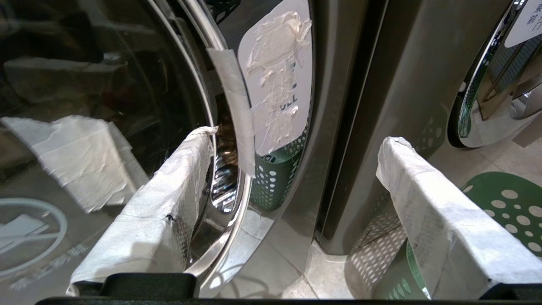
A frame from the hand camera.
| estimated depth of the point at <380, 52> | 9.5 inches |
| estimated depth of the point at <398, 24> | 8.7 inches |
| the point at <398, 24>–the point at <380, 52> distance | 1.1 inches |
